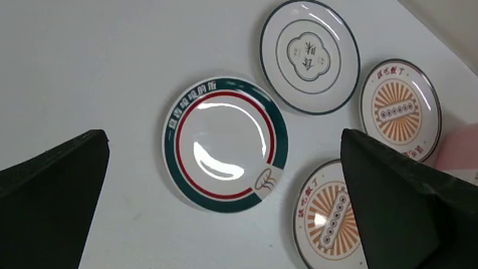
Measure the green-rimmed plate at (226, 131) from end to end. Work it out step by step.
Real size ≈ 17.6 cm
Edges: (225, 77), (225, 212)
Apparent size = 212 - 77 = 135 px
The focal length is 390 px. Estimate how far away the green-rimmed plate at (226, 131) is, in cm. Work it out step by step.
Depth = focal length × real size / apparent size = 390 × 17.6 / 135 = 50.8 cm
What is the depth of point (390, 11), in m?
0.694
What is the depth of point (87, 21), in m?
0.485
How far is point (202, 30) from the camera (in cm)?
54.3
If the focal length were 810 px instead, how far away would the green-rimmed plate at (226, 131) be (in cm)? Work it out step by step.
Depth = focal length × real size / apparent size = 810 × 17.6 / 135 = 105.6 cm
